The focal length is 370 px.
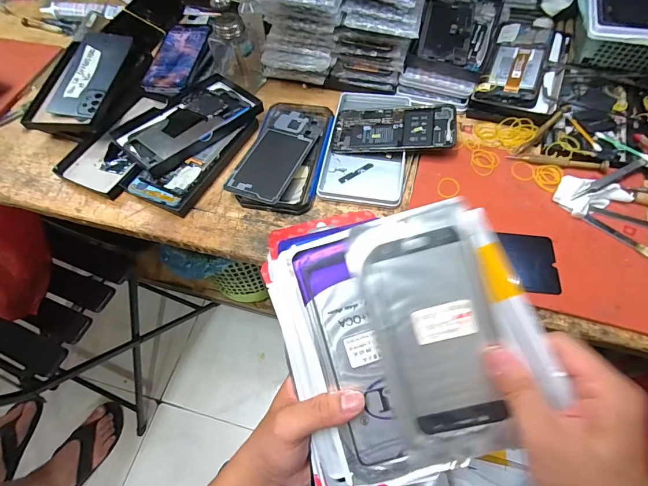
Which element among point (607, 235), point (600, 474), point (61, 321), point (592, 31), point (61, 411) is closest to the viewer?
point (600, 474)

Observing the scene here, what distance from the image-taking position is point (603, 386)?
225 mm

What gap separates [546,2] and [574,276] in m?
0.425

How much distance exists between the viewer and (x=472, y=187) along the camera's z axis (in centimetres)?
43.5

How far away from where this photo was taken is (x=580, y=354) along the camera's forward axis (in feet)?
0.788

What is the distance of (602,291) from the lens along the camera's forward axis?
1.191ft

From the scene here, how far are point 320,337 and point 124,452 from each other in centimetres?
92.9

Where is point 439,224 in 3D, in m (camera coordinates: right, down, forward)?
(0.088, -0.014, 0.279)

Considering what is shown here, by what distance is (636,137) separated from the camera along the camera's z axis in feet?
1.426

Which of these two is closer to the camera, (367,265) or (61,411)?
(367,265)

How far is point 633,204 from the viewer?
40.4 cm

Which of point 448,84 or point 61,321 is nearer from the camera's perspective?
point 448,84

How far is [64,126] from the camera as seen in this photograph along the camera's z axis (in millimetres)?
493

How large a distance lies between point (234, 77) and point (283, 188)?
0.710ft

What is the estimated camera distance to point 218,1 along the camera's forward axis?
17.63 inches

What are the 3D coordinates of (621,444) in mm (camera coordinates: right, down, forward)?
(171, 116, 211)

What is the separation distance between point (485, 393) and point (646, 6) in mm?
501

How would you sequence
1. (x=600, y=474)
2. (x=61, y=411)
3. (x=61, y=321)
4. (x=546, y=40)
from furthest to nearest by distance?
(x=61, y=411) > (x=61, y=321) > (x=546, y=40) > (x=600, y=474)

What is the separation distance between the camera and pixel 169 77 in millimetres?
508

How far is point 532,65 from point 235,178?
41.2 cm

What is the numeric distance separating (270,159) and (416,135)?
0.184 meters

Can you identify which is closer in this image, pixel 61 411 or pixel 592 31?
pixel 592 31

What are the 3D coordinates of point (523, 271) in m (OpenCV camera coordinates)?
(0.207, 0.029, 0.380)
